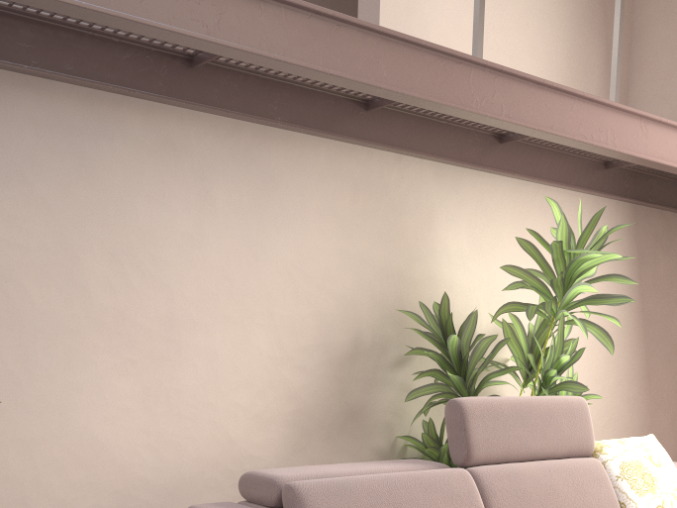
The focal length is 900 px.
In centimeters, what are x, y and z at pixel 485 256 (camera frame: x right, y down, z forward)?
(75, 2, 472)

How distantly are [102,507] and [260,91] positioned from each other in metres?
1.80

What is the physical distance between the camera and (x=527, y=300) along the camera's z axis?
16.1ft

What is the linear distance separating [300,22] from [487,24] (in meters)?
1.97

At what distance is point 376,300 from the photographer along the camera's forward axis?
14.0 ft

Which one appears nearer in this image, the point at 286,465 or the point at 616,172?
the point at 286,465

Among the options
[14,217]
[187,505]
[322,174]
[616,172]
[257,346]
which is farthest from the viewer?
[616,172]

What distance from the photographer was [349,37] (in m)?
3.35

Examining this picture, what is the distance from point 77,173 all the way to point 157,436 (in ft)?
3.33

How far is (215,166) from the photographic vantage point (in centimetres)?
380

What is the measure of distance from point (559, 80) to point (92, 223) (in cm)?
291

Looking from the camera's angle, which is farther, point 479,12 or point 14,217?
point 479,12

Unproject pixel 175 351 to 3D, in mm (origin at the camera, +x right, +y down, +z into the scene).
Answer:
(-651, 384, 3619)

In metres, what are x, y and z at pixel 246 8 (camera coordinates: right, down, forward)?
(-0.29, -0.75, 3.11)

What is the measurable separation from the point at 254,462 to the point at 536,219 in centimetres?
214

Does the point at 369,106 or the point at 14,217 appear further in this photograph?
the point at 369,106

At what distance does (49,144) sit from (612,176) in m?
3.24

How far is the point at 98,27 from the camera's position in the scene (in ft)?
11.5

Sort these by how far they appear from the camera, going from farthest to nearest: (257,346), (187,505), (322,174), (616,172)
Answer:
(616,172)
(322,174)
(257,346)
(187,505)

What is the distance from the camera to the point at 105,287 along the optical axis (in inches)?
137

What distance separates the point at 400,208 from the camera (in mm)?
4388

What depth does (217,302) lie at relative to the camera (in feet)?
12.3

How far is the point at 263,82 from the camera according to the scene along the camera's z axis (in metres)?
3.96
